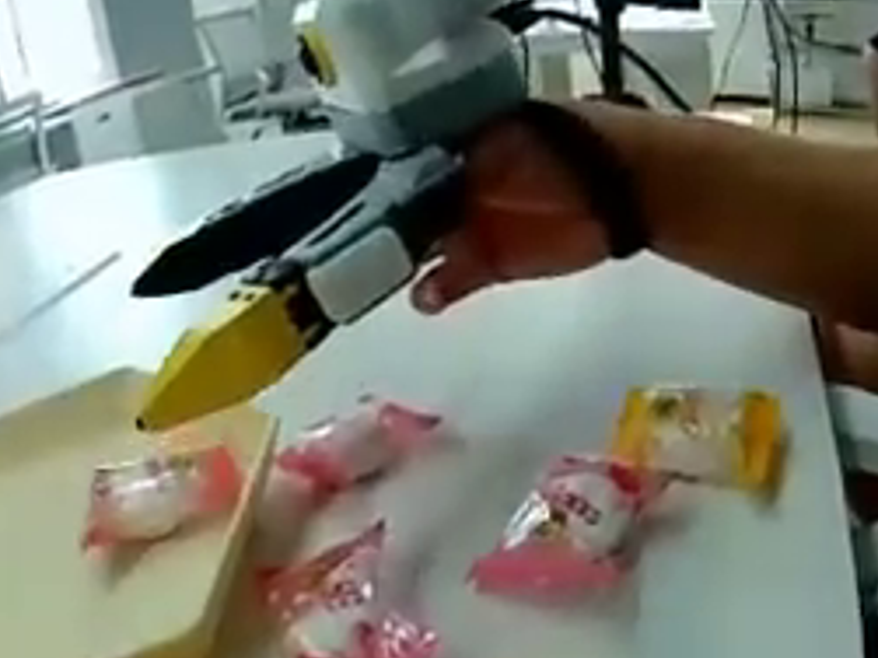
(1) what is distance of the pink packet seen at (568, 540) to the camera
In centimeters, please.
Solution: 22.3 cm
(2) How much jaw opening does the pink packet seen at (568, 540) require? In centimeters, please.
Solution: 3.9 cm
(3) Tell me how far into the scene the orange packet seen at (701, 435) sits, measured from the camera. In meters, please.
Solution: 0.258 m
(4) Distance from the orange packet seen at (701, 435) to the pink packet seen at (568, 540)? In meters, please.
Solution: 0.072 m
